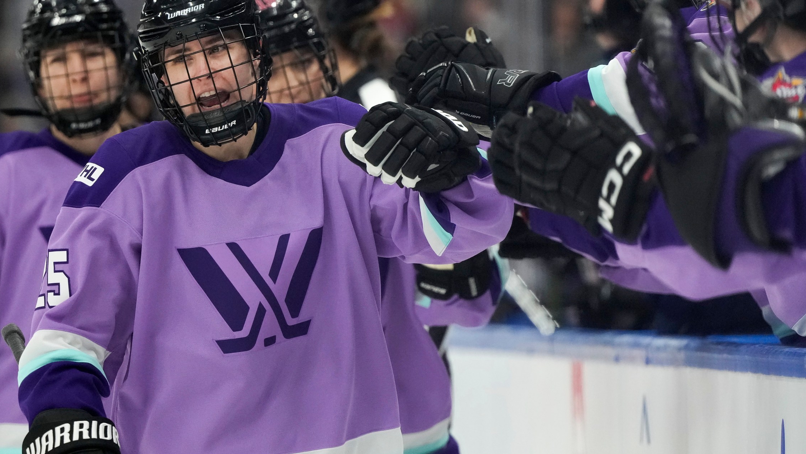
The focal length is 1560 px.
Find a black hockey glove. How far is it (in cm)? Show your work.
Position in the image: (576, 166)
Opposite edges: (495, 133), (649, 198)
Size in the image = √((649 - 495)² + (198 - 133)²) = 167 px
Actual size ≈ 23.1 cm
Depth = focal length × actual size / size in the image = 1560 × 23.1 / 167 = 215.8 cm
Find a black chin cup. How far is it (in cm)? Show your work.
Position in the image: (86, 118)
Opposite edges: (52, 124), (120, 113)
Size in the image = √((120 - 52)² + (124 - 113)²) = 69 px
Actual size ≈ 14.4 cm
Depth = focal length × actual size / size in the image = 1560 × 14.4 / 69 = 325.6 cm
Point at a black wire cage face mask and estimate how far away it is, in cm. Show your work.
Position in the image: (211, 82)
Opposite edges: (157, 105), (269, 57)
Size in the image = √((269 - 157)² + (105 - 57)²) = 122 px
Actual size ≈ 20.6 cm
Depth = focal length × actual size / size in the image = 1560 × 20.6 / 122 = 263.4 cm
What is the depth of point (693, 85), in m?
2.079
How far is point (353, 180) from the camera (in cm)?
265.3
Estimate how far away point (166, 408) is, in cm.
256.2
